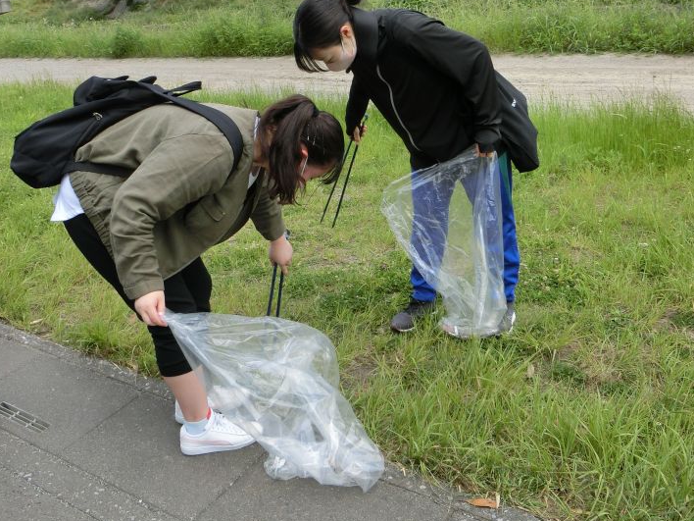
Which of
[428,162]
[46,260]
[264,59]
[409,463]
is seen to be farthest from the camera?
[264,59]

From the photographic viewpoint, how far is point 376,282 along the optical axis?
137 inches

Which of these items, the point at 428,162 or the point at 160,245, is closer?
the point at 160,245

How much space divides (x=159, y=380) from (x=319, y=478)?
99 centimetres

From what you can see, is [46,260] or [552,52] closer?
[46,260]

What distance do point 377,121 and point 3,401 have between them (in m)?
4.66

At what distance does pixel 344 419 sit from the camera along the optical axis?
2.28 meters

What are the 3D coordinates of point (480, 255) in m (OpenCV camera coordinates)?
(0.57, -0.02, 2.87)

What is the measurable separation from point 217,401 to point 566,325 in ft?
5.11

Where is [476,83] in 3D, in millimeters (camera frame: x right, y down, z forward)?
(484, -659, 2473)

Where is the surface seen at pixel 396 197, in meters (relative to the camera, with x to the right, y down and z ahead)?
(0.22, -0.28, 2.96)

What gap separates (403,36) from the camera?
244cm

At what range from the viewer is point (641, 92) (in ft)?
25.2

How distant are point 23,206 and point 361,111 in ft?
10.2

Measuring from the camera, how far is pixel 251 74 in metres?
12.4

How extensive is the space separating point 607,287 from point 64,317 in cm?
272

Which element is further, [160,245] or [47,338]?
[47,338]

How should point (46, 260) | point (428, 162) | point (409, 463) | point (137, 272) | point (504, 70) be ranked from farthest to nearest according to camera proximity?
point (504, 70) → point (46, 260) → point (428, 162) → point (409, 463) → point (137, 272)

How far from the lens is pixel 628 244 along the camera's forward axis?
3.55m

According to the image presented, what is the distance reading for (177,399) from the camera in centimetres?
233

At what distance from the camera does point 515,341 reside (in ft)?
9.37

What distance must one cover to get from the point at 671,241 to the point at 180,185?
270 centimetres

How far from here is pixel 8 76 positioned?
1354cm
